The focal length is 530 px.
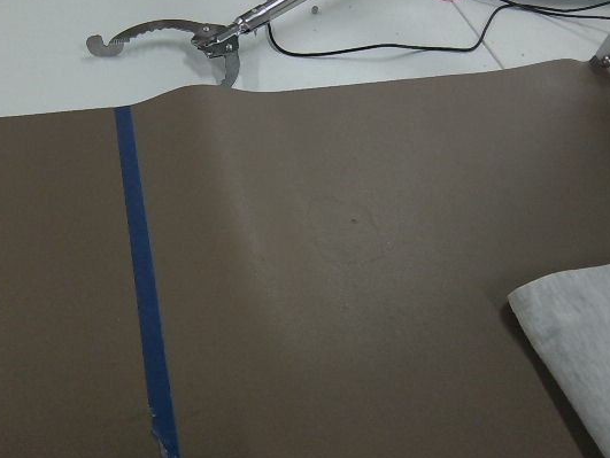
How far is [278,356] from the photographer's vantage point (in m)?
0.25

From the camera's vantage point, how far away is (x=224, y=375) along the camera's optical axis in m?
0.24

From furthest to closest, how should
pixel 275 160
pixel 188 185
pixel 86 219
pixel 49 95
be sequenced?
pixel 49 95
pixel 275 160
pixel 188 185
pixel 86 219

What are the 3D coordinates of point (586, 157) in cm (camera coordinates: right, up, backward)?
(19.0, 4.8, -36.8)

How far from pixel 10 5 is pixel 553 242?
0.57 m

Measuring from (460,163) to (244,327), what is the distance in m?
0.18

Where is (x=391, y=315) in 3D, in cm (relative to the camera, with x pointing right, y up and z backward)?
(4.4, -4.4, -27.6)

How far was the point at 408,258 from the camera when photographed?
0.30 m

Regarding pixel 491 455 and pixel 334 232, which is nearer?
pixel 491 455

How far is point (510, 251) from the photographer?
12.27 inches

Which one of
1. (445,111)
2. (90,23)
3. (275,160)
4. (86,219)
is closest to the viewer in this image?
(86,219)

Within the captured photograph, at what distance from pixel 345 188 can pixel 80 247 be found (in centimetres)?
15.3

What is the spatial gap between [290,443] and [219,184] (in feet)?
0.49

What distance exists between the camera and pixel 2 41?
51.9 centimetres

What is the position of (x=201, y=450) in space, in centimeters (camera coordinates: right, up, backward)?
(-4.4, -9.4, -22.5)

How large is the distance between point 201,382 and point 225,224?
0.297 ft

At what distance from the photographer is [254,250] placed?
0.945 feet

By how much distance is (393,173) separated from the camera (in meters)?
0.34

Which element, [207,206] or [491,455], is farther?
[207,206]

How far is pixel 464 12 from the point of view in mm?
658

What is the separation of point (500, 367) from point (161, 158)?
0.22m

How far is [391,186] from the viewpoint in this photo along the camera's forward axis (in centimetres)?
32.9
